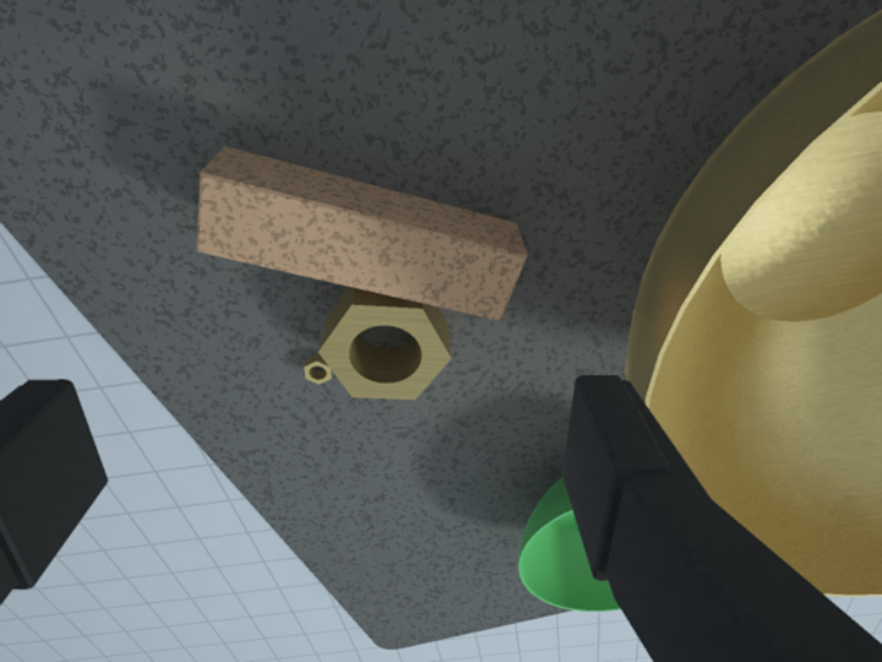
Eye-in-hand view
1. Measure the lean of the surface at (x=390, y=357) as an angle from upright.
0°
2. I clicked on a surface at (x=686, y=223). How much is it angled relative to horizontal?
77°
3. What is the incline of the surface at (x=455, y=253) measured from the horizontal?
0°
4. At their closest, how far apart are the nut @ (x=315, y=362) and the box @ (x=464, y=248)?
4.6 centimetres
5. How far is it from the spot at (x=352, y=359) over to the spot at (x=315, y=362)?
2.3 centimetres
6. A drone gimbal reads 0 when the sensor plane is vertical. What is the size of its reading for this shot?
55°
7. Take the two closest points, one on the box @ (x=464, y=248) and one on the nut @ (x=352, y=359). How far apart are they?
0.4 centimetres
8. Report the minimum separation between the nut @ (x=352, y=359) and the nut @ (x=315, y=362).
0.8 centimetres
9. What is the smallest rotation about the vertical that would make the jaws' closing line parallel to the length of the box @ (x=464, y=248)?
16°
